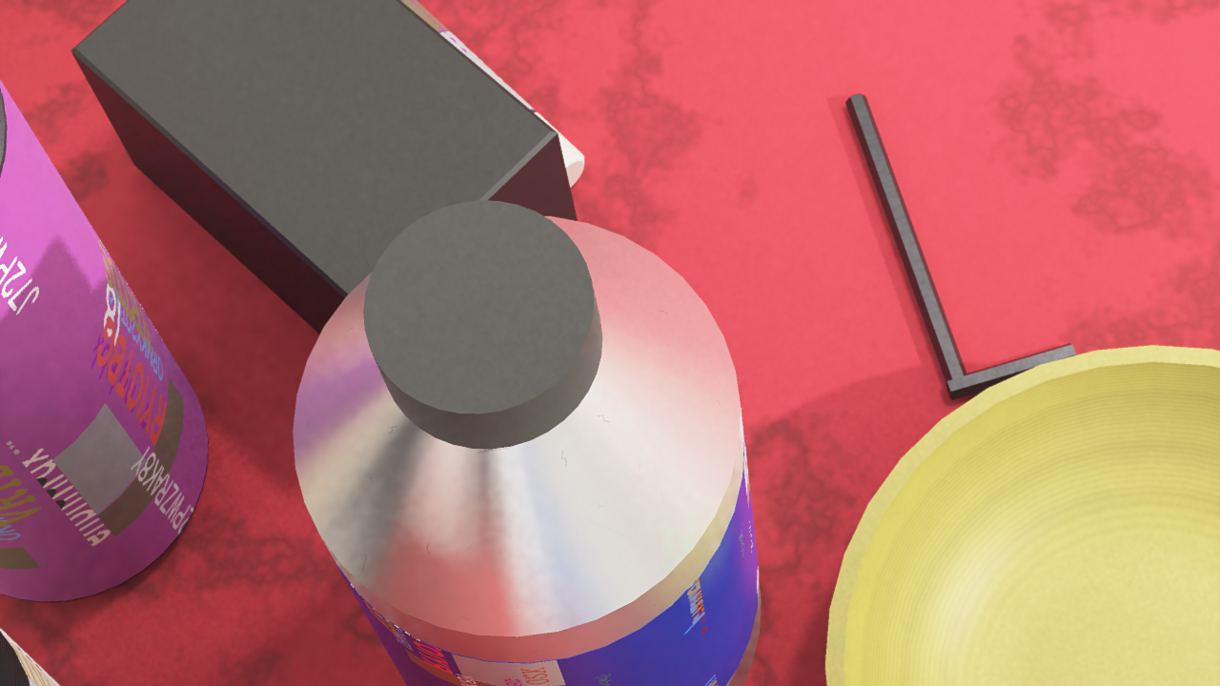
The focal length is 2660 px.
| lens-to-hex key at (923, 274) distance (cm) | 48.3 |
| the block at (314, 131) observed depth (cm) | 45.5 |
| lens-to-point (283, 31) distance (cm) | 46.3 |
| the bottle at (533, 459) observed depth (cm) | 35.3 |
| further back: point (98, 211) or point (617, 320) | point (98, 211) |
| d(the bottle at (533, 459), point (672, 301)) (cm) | 3.8 |
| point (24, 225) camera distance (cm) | 37.4 |
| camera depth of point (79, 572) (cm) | 46.0 |
